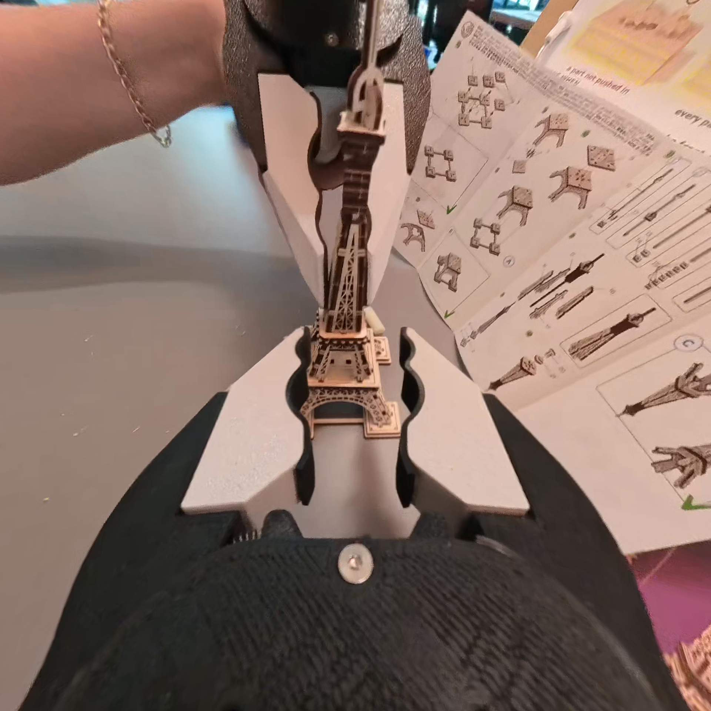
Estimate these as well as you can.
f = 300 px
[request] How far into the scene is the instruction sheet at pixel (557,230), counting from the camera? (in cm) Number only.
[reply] 20.1
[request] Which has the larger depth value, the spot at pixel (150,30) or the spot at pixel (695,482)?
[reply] spot at pixel (150,30)
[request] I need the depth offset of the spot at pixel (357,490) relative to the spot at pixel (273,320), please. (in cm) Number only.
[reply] -7.3
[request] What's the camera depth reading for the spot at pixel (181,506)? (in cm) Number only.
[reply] 6.2
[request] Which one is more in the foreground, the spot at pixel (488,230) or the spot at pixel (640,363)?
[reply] spot at pixel (640,363)
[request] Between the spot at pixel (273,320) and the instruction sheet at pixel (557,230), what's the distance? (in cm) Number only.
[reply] 21.9
